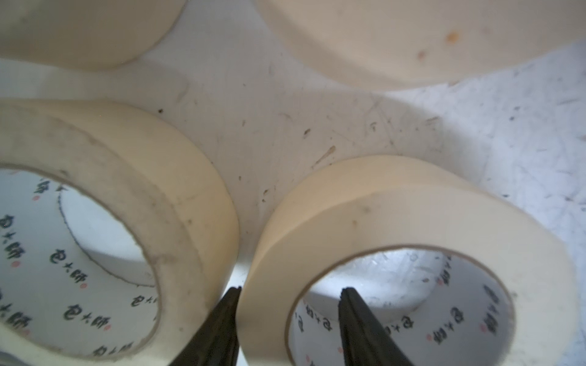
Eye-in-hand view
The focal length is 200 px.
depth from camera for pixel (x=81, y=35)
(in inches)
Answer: Somewhere near 2.3 inches.
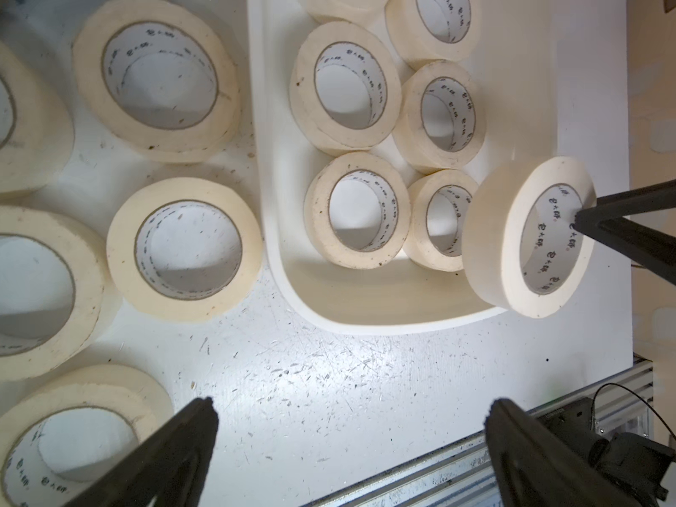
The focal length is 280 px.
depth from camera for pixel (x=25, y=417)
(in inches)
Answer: Somewhere near 8.4 inches.
